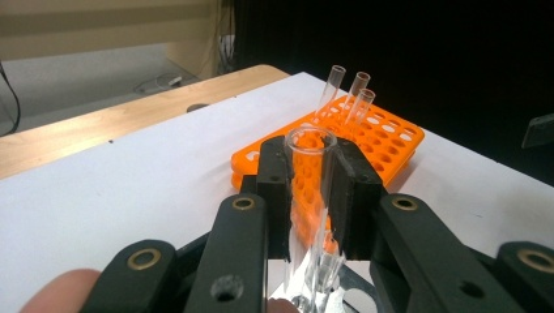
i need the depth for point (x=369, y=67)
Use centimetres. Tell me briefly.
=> About 110.0 cm.
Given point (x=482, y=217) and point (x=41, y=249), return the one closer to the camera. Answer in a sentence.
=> The nearer one is point (x=41, y=249).
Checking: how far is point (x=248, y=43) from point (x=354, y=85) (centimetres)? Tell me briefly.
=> 118.1 cm
